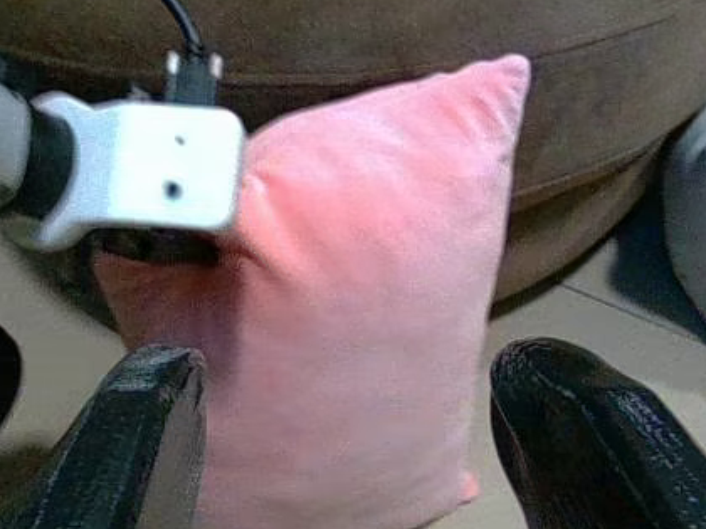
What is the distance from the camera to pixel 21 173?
25.0cm

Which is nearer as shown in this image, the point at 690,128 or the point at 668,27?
the point at 668,27

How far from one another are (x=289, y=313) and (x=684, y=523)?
1.007 feet

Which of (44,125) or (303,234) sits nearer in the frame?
(44,125)

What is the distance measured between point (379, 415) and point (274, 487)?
0.280ft

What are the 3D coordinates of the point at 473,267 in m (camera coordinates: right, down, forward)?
(0.068, 0.002, 0.402)

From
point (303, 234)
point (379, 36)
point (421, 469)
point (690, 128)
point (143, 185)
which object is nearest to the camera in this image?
point (143, 185)

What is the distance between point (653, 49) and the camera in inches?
19.30

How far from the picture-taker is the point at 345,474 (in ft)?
1.451

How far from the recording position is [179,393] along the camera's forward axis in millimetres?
78

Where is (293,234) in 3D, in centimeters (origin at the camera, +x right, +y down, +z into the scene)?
(-3.2, -1.5, 35.1)

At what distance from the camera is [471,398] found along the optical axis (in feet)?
1.600

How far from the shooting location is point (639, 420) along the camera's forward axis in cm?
7.2

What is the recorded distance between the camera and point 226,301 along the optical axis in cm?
35.7

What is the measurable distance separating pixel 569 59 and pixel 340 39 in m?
0.152

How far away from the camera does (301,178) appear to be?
1.158 ft

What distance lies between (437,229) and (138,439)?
1.035ft

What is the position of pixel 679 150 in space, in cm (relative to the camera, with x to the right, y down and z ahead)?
(28.2, -9.9, 62.5)

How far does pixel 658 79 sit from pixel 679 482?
513 mm

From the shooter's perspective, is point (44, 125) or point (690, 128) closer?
point (44, 125)

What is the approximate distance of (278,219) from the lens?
0.350 meters

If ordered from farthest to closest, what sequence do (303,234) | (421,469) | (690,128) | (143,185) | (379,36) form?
(690,128) → (421,469) → (379,36) → (303,234) → (143,185)
